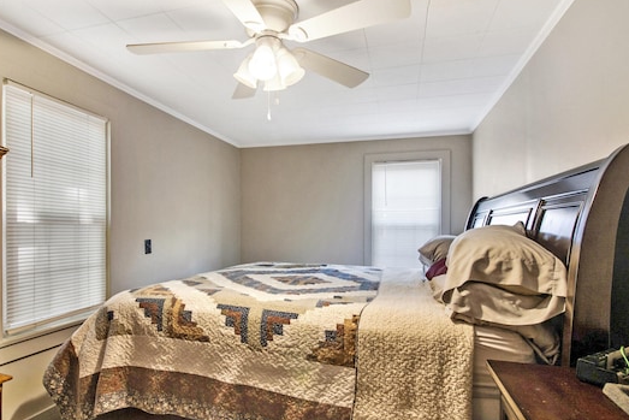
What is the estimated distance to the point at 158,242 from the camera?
306 centimetres

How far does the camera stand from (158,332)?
64.1 inches

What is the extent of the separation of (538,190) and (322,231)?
288cm

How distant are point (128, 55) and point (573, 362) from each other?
2.83 meters

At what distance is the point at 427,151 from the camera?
4252 mm

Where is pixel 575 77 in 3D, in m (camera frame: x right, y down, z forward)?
(1.22, -0.62, 1.71)

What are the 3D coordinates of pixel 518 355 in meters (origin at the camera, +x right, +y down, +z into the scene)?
(0.77, 0.55, 1.30)

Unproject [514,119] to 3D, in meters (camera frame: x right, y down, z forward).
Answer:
(1.45, -0.65, 2.61)

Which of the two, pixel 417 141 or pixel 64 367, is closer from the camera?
pixel 64 367

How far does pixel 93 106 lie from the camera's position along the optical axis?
244 cm

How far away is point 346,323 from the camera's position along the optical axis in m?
1.43

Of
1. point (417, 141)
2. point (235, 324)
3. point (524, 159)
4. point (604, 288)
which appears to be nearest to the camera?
point (604, 288)

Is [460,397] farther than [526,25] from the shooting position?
No

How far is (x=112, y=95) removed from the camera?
2.62 m

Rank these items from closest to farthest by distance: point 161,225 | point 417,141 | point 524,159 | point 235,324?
point 235,324, point 524,159, point 161,225, point 417,141

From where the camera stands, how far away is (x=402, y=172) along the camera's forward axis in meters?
4.32

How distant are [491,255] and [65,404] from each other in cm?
224

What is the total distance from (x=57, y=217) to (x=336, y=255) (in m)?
3.11

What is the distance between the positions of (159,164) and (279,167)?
1834 millimetres

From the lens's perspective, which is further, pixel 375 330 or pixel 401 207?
pixel 401 207

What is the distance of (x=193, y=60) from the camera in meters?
2.29

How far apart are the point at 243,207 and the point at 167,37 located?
2.91m

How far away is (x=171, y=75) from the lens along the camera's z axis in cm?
252
